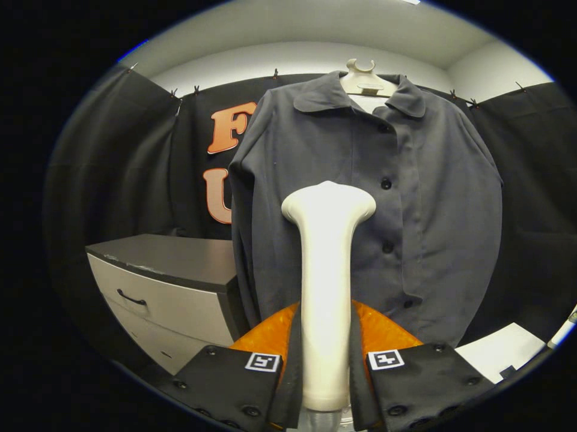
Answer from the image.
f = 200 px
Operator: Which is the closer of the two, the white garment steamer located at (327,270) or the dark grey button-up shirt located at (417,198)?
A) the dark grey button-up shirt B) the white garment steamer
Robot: B)
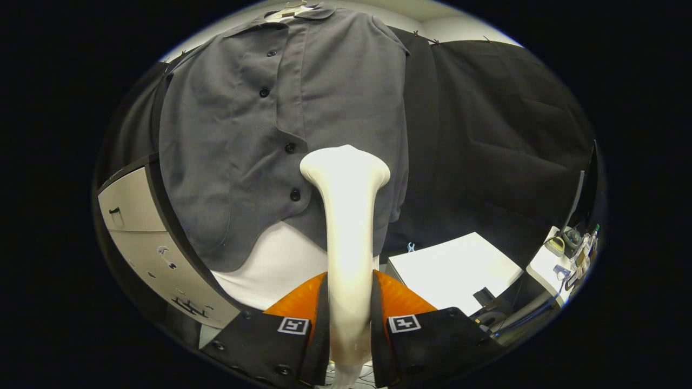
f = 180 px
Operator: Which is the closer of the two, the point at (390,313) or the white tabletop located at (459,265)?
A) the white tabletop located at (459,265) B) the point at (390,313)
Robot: B)
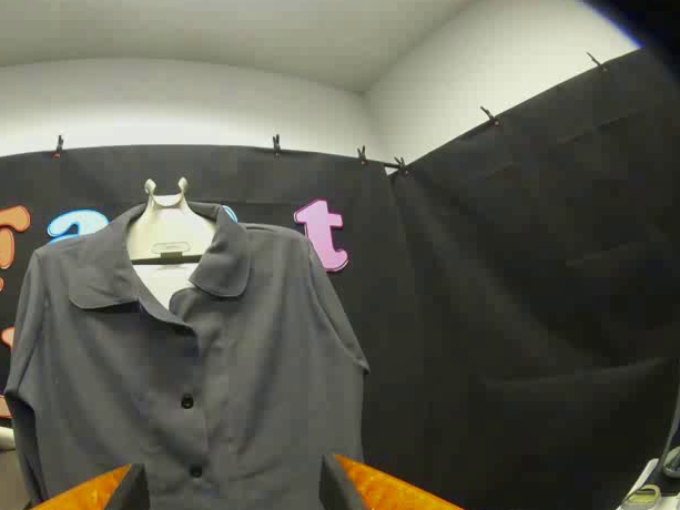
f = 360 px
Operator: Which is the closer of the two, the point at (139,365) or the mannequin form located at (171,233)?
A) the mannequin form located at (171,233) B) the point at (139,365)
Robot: B)
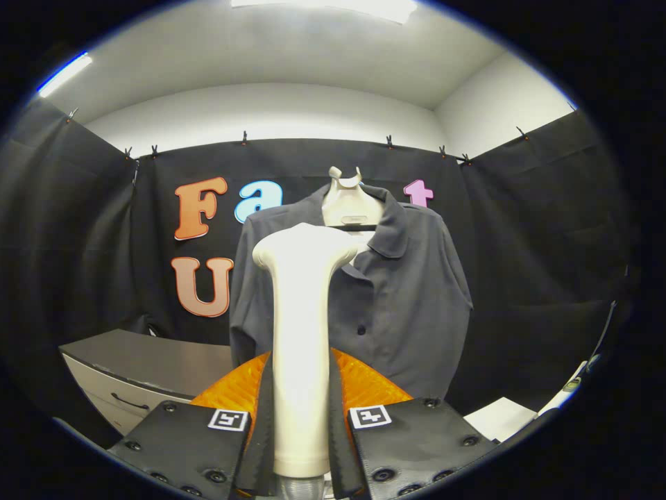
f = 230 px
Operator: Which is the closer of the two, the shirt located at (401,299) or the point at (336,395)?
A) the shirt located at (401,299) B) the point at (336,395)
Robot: B)
